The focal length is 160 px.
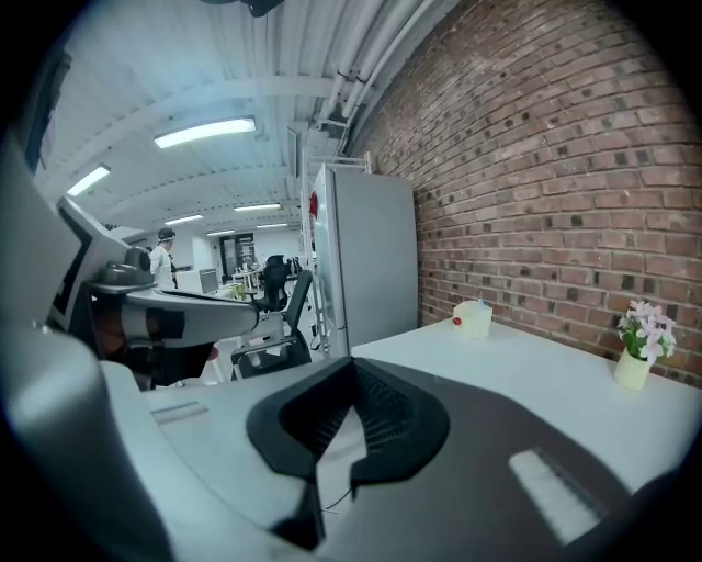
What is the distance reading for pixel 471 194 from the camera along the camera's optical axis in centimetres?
61.4

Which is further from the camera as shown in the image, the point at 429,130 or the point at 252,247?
the point at 252,247

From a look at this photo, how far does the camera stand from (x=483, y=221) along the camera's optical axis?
0.589 meters

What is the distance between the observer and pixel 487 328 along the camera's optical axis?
18.71 inches

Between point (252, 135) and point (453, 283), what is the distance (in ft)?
9.275

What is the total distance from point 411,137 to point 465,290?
39.19 inches

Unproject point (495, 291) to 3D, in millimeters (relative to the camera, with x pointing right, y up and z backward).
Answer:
(594, -63, -576)

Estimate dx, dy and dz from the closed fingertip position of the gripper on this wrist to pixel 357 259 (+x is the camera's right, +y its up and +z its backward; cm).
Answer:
(2.0, 13.7, -70.6)

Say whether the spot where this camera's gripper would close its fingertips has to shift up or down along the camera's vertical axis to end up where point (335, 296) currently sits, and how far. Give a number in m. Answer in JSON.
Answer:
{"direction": "down", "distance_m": 0.046}

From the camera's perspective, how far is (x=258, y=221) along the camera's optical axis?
3.521 m

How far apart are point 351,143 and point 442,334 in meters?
2.269

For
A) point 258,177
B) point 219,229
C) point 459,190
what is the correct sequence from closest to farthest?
1. point 459,190
2. point 258,177
3. point 219,229

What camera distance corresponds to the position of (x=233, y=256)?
3.466 meters

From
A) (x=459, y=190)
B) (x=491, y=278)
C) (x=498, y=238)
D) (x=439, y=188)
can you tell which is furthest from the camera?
(x=439, y=188)

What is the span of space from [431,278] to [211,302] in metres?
1.017

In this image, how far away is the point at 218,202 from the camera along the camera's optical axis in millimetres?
3278

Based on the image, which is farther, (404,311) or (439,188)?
(404,311)

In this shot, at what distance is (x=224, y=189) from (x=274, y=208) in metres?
1.219

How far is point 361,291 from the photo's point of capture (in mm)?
841

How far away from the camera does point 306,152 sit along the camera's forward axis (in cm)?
112.5

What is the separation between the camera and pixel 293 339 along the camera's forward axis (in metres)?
0.804

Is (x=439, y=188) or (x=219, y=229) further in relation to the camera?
(x=219, y=229)

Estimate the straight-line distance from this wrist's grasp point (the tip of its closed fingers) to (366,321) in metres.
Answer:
0.791

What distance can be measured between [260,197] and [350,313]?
4.023m

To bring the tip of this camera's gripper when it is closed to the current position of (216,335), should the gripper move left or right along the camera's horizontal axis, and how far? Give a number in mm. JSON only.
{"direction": "left", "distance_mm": 98}

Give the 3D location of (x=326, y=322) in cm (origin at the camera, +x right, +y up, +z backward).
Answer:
(-19.5, -31.7, -112.0)

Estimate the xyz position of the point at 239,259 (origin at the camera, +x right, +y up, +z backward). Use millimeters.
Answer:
(-2723, 404, -3477)
